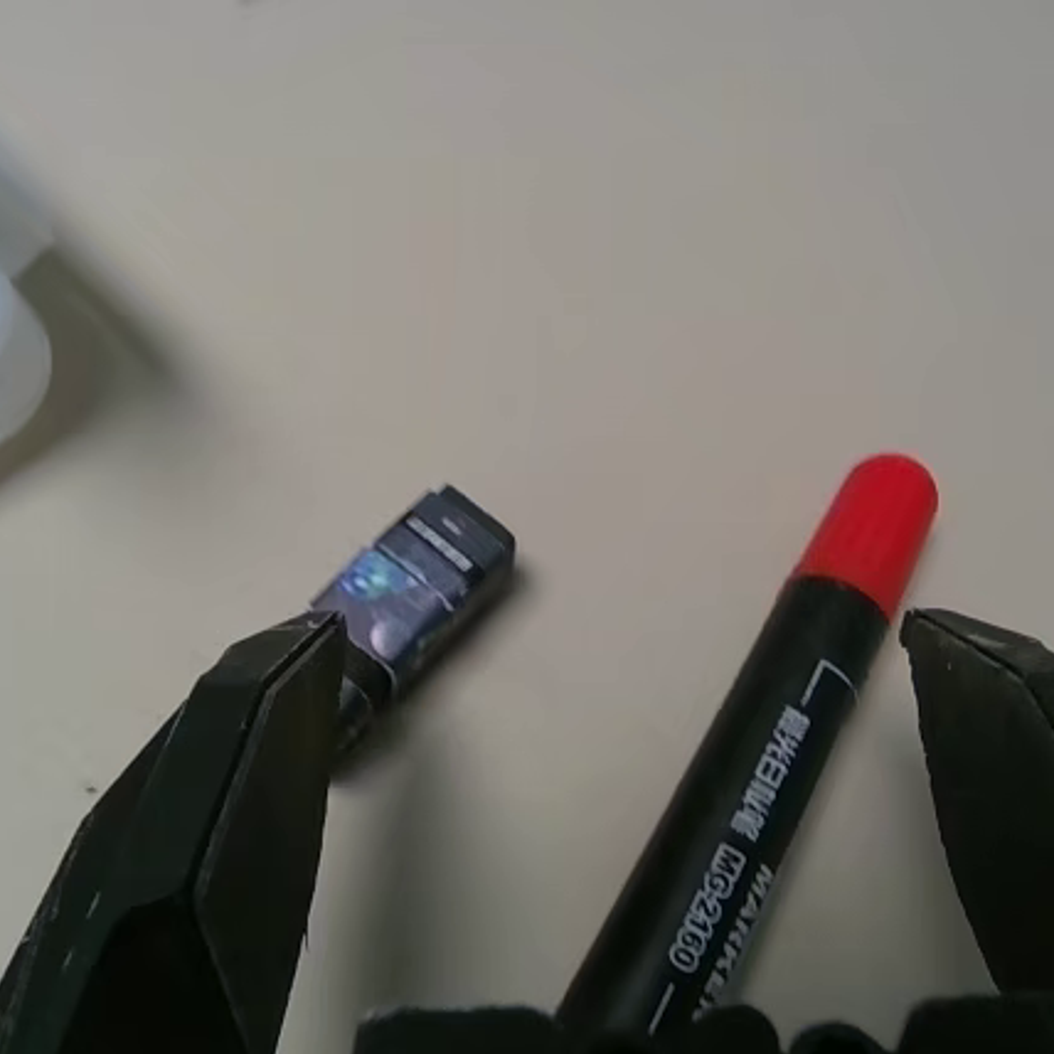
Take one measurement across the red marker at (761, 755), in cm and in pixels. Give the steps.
Physical span: about 1.7 cm
Edges: (709, 728), (816, 784)
Span in the image = sqrt((816 - 709)^2 + (784 - 728)^2) = 121 px
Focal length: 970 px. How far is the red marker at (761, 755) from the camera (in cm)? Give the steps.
Depth = focal length * physical span / span in the image = 970 * 1.7 / 121 = 13.6 cm
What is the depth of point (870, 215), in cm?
19.5
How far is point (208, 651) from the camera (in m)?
0.15
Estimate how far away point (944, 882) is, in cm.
14.9
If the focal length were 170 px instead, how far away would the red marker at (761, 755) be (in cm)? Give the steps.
Depth = focal length * physical span / span in the image = 170 * 1.7 / 121 = 2.4 cm
